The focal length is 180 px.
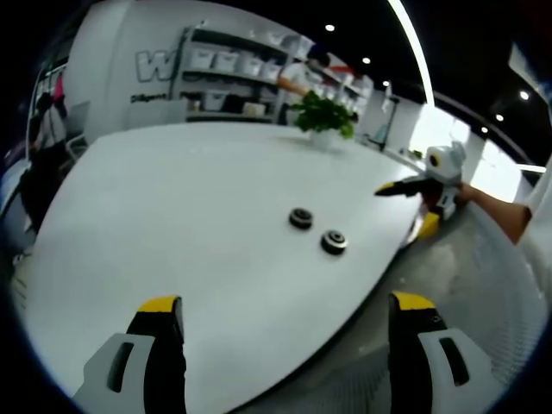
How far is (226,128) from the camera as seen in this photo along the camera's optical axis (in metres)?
0.926

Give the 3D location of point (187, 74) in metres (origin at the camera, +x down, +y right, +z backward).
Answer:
(-1.723, -1.180, -1.590)

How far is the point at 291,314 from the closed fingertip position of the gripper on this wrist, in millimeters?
84

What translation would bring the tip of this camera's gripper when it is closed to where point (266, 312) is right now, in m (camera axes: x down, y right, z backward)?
(0.050, -0.019, -0.061)

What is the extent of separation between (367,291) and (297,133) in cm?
122.6

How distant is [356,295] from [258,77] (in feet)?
8.245

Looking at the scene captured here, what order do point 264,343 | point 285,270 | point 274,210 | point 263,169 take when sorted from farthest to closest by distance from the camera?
point 263,169 > point 274,210 > point 285,270 > point 264,343

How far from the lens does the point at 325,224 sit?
1.115 ft

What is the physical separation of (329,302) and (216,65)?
2332mm

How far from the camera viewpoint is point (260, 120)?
274.7cm

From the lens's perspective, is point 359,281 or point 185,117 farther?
point 185,117

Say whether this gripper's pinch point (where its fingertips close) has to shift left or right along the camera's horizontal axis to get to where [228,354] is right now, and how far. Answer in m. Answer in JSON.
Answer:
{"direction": "left", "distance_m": 0.053}

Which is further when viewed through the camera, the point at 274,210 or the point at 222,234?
the point at 274,210

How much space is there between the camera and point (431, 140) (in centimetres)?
329.8

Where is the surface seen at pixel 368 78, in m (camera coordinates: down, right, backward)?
(-3.378, 2.205, -3.359)

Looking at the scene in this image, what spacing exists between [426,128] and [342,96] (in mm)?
2487

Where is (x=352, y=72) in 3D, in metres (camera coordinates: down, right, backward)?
(-3.023, 1.532, -2.920)

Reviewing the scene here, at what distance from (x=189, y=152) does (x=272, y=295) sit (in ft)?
1.669

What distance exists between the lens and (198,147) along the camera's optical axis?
56.7 cm

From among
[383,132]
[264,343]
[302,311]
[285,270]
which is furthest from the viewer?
[383,132]

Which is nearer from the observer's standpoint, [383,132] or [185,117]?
[185,117]

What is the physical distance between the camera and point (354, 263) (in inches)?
10.52

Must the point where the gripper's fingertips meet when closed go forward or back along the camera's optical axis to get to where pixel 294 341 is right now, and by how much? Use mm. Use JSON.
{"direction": "forward", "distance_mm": 38}

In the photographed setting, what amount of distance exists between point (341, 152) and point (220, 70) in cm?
172.9

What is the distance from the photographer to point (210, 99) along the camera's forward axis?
1.903 metres

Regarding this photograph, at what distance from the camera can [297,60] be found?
2.053 meters

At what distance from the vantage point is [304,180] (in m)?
0.492
